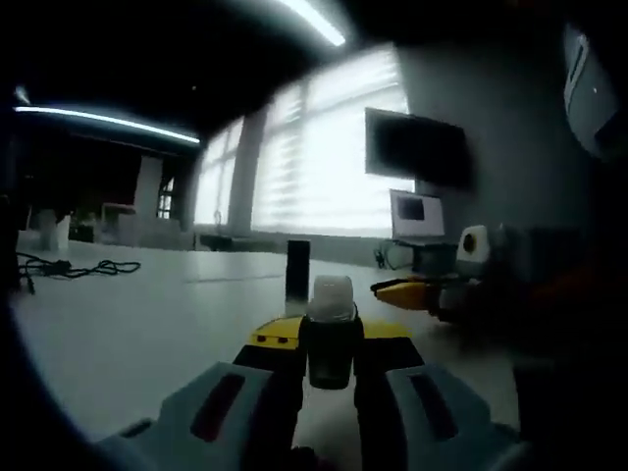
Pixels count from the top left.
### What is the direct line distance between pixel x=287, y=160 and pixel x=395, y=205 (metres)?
~1.415 metres

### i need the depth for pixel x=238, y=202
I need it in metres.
The camera is 2.528 metres from pixel x=238, y=202.

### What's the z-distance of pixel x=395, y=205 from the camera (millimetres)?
About 951 millimetres from the camera.

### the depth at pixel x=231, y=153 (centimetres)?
Maybe 288.2 centimetres.

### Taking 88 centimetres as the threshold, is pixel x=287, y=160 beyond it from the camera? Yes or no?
Yes

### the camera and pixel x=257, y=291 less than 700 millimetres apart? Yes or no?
Yes

